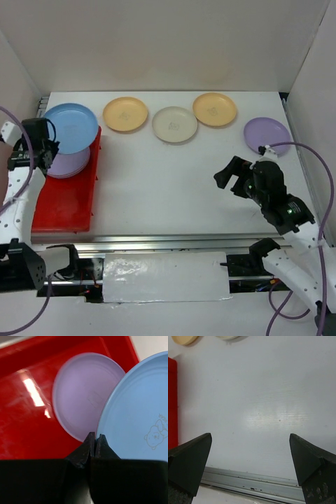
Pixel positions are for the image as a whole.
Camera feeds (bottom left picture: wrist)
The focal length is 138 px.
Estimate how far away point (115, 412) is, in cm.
14.8
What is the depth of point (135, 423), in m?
0.165
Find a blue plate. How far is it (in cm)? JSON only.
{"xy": [158, 416], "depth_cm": 17.8}
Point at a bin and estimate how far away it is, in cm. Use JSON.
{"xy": [19, 427], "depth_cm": 28.4}
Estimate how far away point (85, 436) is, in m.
0.298
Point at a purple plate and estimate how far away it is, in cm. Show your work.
Pixel: (83, 392)
Endpoints: (63, 428), (100, 354)
Apparent size = √((100 − 63)² + (428 − 354)²) = 83 px
Physical size ≈ 17.9 cm
Distance = focal length × physical size / apparent size = 138 × 17.9 / 83 = 29.8 cm
